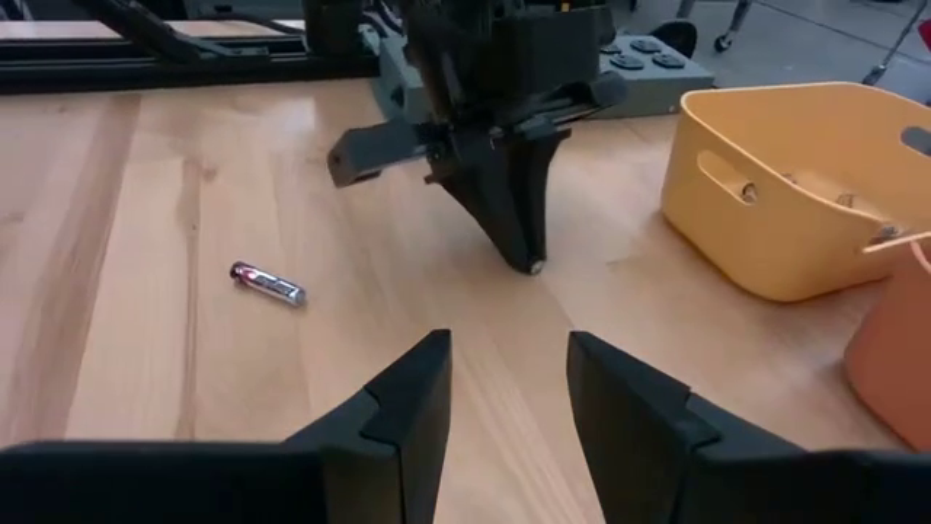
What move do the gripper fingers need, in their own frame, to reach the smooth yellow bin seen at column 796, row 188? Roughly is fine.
151mm right, 10mm up and 133mm forward
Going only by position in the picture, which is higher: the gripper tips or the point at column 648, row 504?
the gripper tips
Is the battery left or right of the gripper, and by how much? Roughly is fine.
121mm left
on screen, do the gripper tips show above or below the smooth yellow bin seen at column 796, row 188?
below
